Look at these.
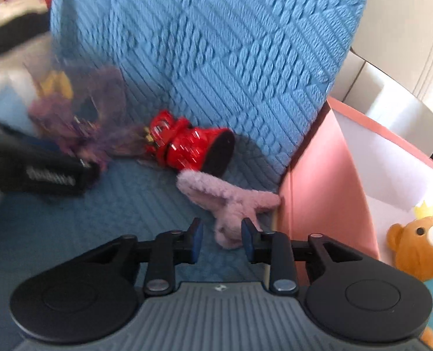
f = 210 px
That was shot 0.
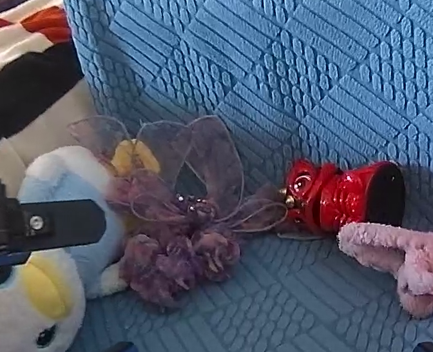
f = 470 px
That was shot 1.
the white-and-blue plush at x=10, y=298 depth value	26.3 cm
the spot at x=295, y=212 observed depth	34.7 cm
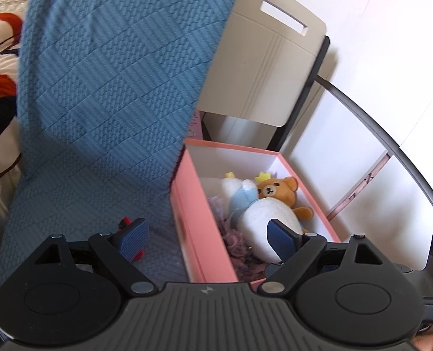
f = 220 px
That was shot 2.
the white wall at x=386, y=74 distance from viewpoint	43.4 cm
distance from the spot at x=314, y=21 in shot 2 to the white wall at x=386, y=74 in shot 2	24.5 cm
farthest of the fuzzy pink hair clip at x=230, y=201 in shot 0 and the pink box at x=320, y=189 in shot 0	The fuzzy pink hair clip
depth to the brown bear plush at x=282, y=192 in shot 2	50.6 cm
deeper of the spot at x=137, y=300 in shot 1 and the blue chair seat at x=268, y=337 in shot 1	The spot at x=137, y=300 in shot 1
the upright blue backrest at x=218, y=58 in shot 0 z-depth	16.9 cm
